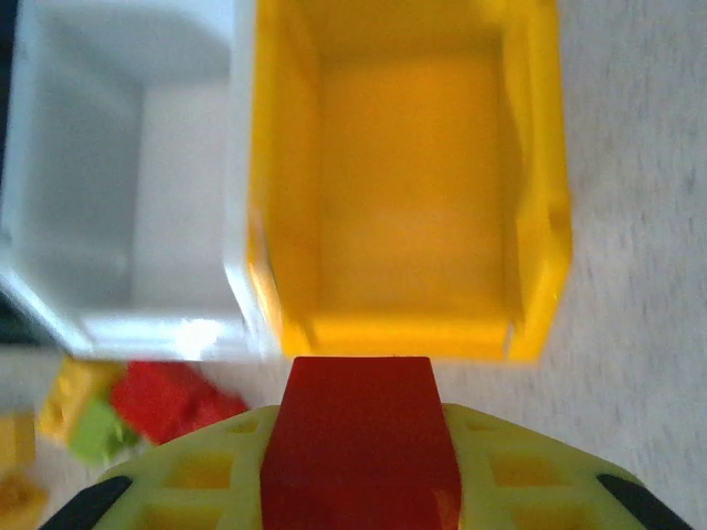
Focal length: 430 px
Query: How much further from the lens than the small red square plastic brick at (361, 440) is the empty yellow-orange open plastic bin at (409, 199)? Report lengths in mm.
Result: 170 millimetres
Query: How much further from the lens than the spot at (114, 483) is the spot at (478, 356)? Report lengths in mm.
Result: 135 millimetres
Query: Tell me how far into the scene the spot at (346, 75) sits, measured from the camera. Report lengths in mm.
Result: 253 millimetres
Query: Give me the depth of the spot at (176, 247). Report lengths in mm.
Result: 262 millimetres
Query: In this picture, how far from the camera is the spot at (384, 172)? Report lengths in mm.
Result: 243 millimetres
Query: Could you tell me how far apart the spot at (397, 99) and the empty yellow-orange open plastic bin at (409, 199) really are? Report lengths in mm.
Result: 59 millimetres
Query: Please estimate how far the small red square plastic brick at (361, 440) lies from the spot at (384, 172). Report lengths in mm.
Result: 192 millimetres
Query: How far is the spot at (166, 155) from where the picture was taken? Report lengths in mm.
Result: 270 millimetres
